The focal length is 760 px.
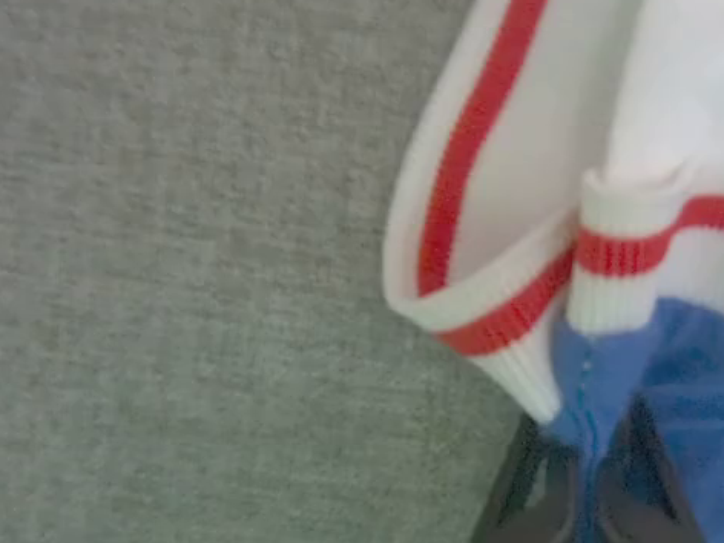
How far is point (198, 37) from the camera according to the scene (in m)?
0.10

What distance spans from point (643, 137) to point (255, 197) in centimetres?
4.7

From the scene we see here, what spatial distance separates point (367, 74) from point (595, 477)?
5.5cm

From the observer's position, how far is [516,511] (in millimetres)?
77

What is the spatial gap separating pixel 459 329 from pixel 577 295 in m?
0.01

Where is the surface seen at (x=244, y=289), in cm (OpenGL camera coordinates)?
(-1.4, -0.2, -10.0)

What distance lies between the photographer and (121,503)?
105mm

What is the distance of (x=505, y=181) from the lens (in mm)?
91

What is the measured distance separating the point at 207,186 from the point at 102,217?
1.4cm

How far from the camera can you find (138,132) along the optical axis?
0.10m

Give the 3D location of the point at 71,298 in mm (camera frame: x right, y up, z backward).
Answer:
(-35, -4, -104)

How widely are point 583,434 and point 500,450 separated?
0.01 meters

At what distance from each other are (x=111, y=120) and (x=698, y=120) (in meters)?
0.07

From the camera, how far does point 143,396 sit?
103 mm

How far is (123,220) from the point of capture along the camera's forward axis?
0.10m

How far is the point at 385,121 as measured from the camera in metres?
0.10

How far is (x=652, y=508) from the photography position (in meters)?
0.07

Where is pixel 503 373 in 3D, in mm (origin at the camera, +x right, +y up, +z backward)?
(17, -12, -88)
